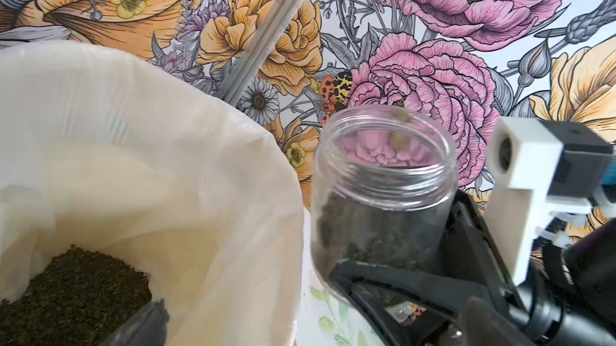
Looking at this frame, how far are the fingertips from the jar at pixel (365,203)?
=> 7 cm
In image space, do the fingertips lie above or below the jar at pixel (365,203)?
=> below
